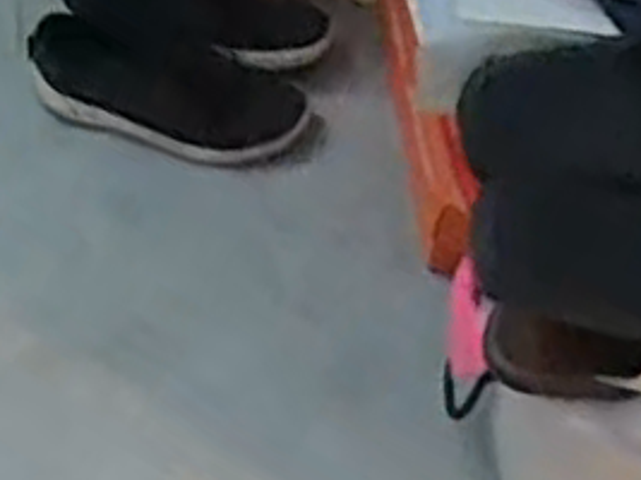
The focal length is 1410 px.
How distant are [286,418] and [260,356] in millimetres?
63

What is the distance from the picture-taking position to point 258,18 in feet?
4.36

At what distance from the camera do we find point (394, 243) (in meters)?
1.30

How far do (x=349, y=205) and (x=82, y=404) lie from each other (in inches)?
12.29

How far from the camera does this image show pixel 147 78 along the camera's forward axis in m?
1.32

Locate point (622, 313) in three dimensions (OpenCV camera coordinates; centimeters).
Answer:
(20.2, 4.9, 95.4)

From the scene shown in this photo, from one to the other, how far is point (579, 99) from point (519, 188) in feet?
0.24

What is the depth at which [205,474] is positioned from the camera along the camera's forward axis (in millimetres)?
1190

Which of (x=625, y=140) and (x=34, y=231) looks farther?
(x=34, y=231)

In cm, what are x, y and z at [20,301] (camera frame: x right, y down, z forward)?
(-26.1, 5.3, 121.9)

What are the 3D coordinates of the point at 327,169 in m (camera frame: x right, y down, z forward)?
(0.006, -0.066, 1.321)

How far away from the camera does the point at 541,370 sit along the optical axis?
976mm

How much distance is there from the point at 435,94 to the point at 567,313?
7.50 inches

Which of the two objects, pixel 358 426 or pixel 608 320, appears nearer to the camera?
pixel 608 320

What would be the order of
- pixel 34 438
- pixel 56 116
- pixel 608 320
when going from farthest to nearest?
pixel 56 116, pixel 34 438, pixel 608 320

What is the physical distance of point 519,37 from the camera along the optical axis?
100.3 cm

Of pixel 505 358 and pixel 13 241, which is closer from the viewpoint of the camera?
pixel 505 358

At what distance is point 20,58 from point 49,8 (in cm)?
5.4

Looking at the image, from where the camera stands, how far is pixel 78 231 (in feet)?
4.14

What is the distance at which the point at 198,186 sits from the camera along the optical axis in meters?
1.31

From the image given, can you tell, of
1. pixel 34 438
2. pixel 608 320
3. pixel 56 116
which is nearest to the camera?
pixel 608 320

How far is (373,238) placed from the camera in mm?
1301

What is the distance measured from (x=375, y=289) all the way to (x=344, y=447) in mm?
157
